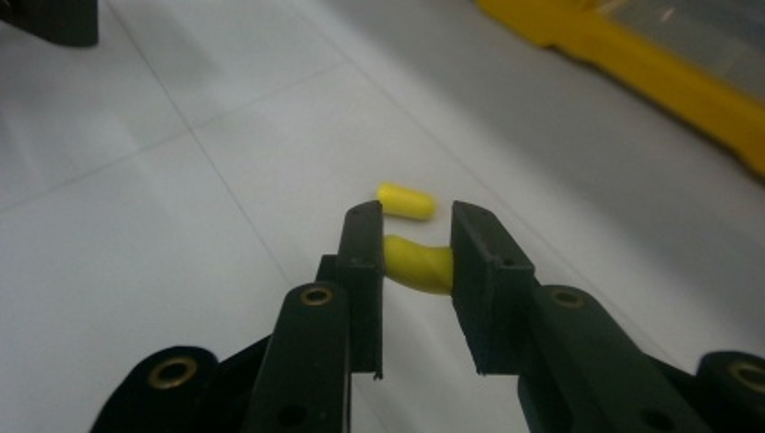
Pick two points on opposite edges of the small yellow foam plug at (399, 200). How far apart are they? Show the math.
True size ≈ 2.3 cm
Edge pixels: (378, 196), (435, 207)
Apparent size = √((435 - 378)² + (207 - 196)²) = 58 px
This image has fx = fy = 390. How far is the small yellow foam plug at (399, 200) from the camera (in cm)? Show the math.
Distance from the camera = focal length · true size / apparent size = 390 · 2.3 / 58 = 15.5 cm
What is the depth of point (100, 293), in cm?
14.6
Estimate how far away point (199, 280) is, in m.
0.149
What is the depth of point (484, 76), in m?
0.214
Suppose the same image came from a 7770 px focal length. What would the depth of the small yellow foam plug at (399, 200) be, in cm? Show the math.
Distance from the camera = focal length · true size / apparent size = 7770 · 2.3 / 58 = 308.1 cm
